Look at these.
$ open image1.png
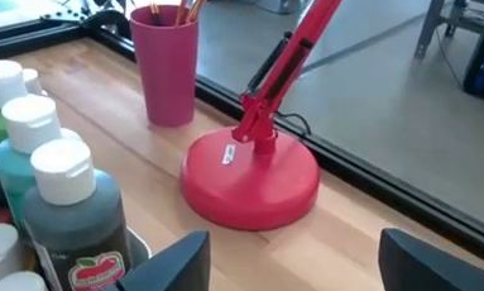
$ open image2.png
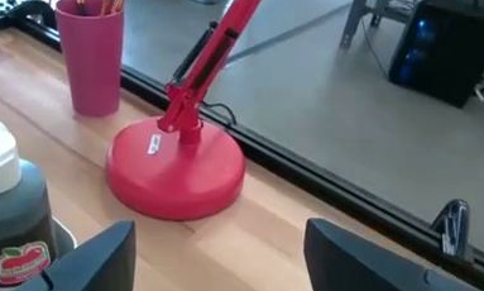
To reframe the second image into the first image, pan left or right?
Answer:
left
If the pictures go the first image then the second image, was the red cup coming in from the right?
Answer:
yes
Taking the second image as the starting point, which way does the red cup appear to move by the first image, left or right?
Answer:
right
